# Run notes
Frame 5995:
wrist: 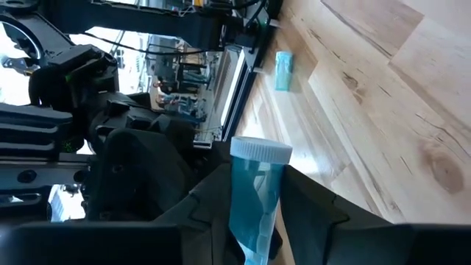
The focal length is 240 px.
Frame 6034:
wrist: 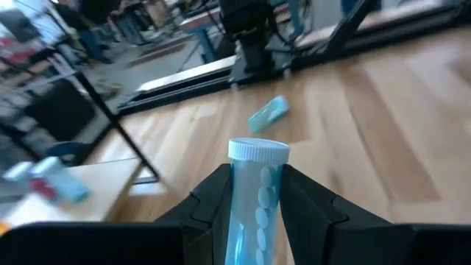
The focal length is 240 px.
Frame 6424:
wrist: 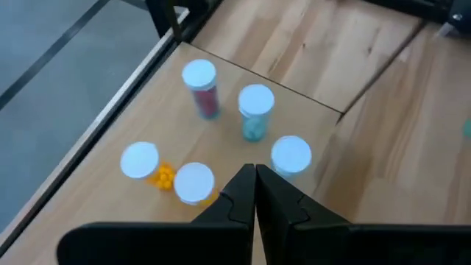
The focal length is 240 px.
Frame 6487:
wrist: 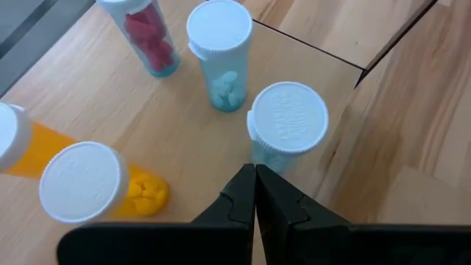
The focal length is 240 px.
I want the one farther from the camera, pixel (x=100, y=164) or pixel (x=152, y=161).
Pixel (x=152, y=161).
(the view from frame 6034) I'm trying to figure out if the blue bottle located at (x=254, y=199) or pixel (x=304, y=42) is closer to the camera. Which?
The blue bottle located at (x=254, y=199).
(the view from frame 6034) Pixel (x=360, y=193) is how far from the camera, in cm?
Roughly 22.5 cm.
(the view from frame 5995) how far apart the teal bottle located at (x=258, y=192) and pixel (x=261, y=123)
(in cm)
Roughly 41.4 cm.
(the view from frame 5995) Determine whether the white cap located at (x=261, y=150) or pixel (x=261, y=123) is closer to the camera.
The white cap located at (x=261, y=150).
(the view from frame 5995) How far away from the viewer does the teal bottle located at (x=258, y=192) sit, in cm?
Roughly 9.8 cm.
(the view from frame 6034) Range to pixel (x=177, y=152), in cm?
Roughly 39.3 cm.
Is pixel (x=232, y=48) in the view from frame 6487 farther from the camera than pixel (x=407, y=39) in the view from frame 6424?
No.
